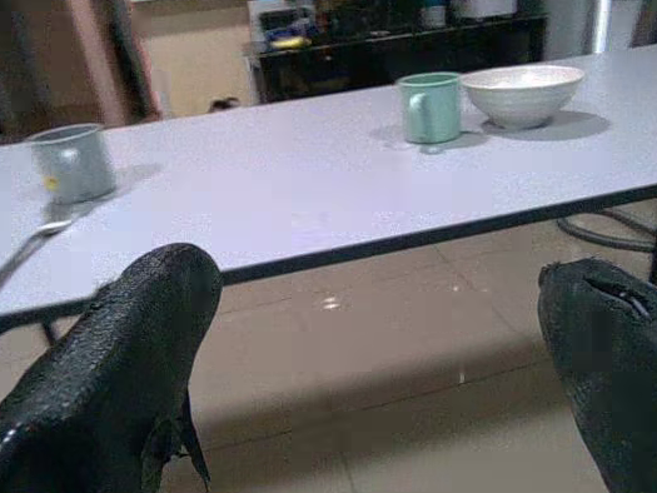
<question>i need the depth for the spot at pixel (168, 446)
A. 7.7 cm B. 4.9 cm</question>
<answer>A</answer>
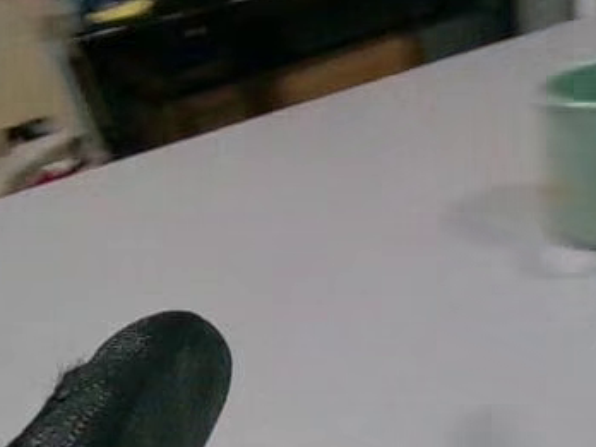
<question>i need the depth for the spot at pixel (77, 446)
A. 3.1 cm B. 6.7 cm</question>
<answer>B</answer>
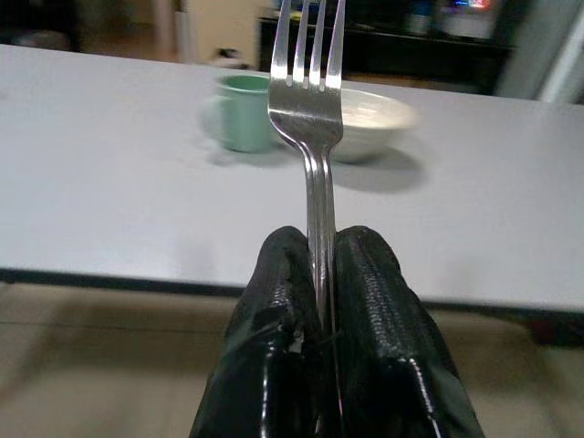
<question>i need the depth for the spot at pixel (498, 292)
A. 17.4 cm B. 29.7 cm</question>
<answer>B</answer>
